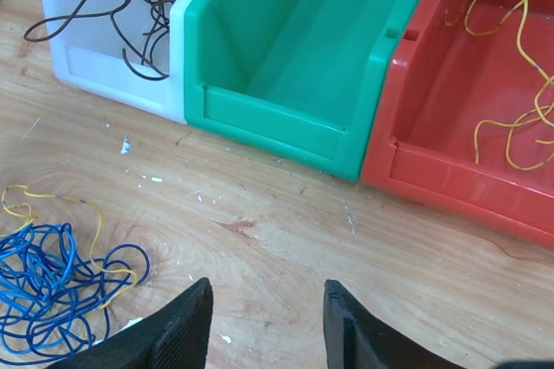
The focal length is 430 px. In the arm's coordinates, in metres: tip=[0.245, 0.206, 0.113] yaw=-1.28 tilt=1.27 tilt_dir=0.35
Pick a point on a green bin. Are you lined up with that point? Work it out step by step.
Green bin: at (288, 57)
Spot straight below the gripper: (310, 338)
Gap right in the image ≈ -0.011 m
Gap up in the image ≈ 0.203 m
Image right, in the arm's axes = (cos(yaw), sin(yaw)) = (cos(-1.28), sin(-1.28)) = (0.287, -0.958)
Image up, in the arm's axes = (-sin(yaw), cos(yaw)) = (0.958, 0.287)
Move = gap right × image right + gap up × image up = -0.011 × (0.287, -0.958) + 0.203 × (0.958, 0.287) = (0.191, 0.069) m
Target = tip + move = (0.245, 0.206) + (0.191, 0.069) = (0.436, 0.275) m
Distance to move = √(0.191² + 0.069²) = 0.203 m
Lined up (within 0.02 m)? 0.203 ≥ 0.02, so no
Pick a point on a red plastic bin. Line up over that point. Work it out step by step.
Red plastic bin: at (464, 79)
Spot straight below the gripper: (310, 338)
Gap right in the image ≈ 0.106 m
Gap up in the image ≈ 0.161 m
Image right, in the arm's axes = (cos(yaw), sin(yaw)) = (cos(-1.28), sin(-1.28)) = (0.287, -0.958)
Image up, in the arm's axes = (-sin(yaw), cos(yaw)) = (0.958, 0.287)
Move = gap right × image right + gap up × image up = 0.106 × (0.287, -0.958) + 0.161 × (0.958, 0.287) = (0.185, -0.055) m
Target = tip + move = (0.245, 0.206) + (0.185, -0.055) = (0.430, 0.151) m
Distance to move = √(0.185² + (-0.055)²) = 0.193 m
Lined up to begin with (within 0.02 m)? 0.193 ≥ 0.02, so no
